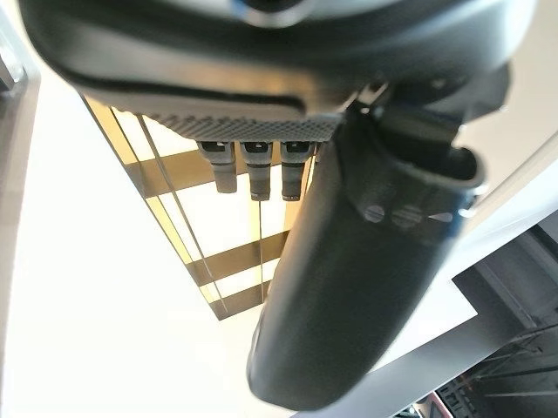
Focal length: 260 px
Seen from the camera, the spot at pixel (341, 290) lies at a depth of 6 cm.
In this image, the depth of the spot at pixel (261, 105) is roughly 6 cm.
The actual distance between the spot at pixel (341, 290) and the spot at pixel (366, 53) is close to 5 cm.
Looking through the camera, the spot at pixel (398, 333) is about 7 cm away.
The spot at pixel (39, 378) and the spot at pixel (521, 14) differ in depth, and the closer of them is the spot at pixel (521, 14).
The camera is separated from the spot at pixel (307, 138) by 9 cm.
